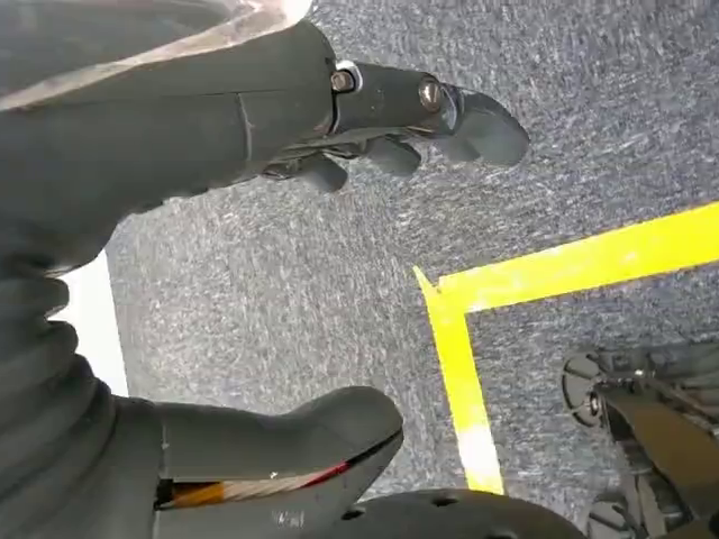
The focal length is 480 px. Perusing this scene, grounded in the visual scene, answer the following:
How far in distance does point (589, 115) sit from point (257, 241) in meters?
0.666

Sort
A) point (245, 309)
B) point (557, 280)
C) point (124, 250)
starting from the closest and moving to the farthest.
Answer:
1. point (557, 280)
2. point (245, 309)
3. point (124, 250)

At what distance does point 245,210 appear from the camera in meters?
1.019

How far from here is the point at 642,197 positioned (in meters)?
0.521

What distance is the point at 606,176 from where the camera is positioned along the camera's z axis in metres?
0.545

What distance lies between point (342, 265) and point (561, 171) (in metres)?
0.404

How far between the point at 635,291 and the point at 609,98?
0.228 meters

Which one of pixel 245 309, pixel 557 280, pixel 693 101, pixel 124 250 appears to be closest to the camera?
pixel 693 101

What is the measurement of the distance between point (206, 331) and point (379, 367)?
0.516 m

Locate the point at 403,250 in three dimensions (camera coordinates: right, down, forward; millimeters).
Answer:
(71, -29, 753)

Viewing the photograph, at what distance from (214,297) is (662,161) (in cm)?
92.2

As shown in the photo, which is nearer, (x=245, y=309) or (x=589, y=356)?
(x=589, y=356)

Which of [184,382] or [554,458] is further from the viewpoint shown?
[184,382]

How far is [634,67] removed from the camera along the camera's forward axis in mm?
514

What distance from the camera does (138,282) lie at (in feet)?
4.433

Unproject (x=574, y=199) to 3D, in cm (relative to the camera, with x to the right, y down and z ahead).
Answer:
(26.5, -8.7, 57.1)

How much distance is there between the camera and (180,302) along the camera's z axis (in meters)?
1.214

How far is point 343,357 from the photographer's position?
2.835 ft

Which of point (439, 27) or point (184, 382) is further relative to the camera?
point (184, 382)

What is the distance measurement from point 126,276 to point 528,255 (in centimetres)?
116.6

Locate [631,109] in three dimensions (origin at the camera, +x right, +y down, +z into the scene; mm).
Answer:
(310, -183, 520)

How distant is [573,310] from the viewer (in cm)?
58.4

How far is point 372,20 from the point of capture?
0.744 meters
